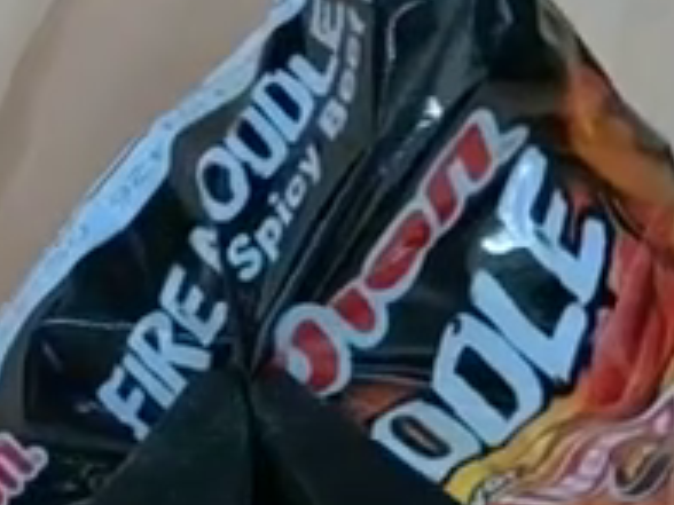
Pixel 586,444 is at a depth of 5.4 in.
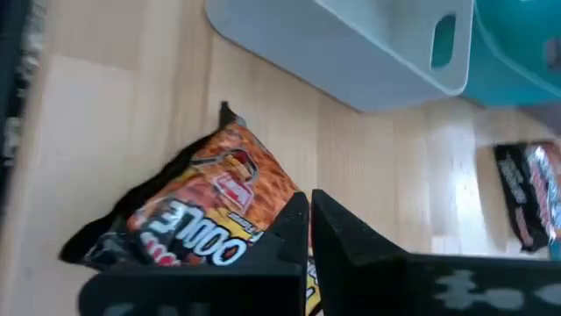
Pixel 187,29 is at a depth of 7.5 in.
